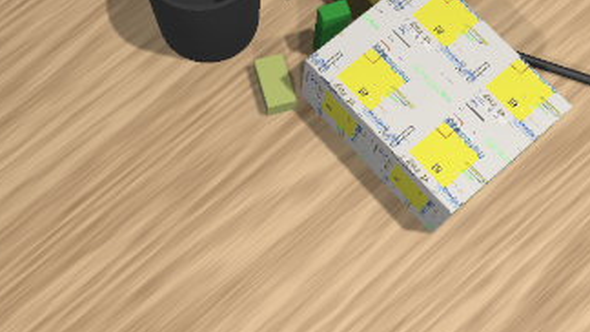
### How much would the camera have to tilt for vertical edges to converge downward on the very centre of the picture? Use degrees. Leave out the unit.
18

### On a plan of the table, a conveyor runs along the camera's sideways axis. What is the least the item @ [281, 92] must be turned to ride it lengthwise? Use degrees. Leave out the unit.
74

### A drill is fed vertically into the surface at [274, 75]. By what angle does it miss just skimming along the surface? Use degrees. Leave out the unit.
90

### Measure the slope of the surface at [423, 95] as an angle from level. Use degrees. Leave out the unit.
0

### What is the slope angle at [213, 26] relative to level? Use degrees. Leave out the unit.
89

